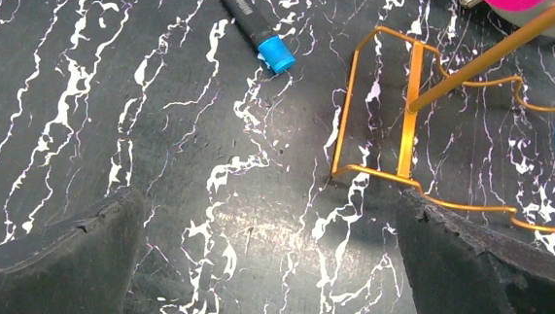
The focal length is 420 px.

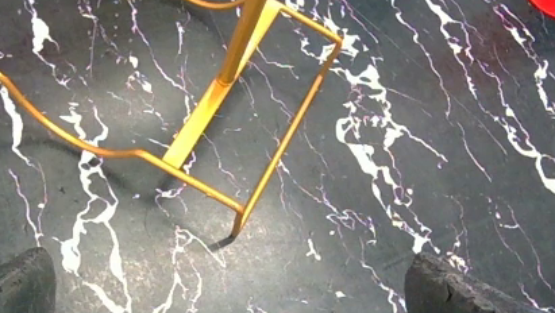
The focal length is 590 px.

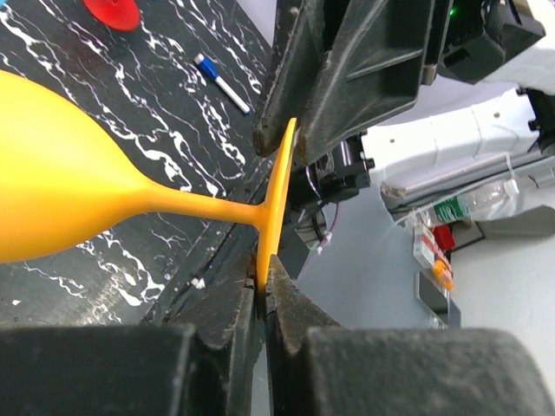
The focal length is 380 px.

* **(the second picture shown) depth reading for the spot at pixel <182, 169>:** 39.9 centimetres
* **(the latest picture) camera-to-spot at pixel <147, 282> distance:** 38.3 centimetres
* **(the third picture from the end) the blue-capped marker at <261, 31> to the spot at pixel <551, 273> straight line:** 38.6 centimetres
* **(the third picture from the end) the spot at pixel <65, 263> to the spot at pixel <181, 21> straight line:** 37.2 centimetres
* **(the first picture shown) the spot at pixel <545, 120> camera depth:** 50.2 centimetres
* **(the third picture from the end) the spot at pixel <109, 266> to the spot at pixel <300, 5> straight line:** 40.5 centimetres
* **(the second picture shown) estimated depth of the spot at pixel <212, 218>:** 39.1 centimetres
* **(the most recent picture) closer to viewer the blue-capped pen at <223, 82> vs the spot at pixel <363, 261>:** the blue-capped pen at <223, 82>
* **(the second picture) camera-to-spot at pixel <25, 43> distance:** 40.2 centimetres
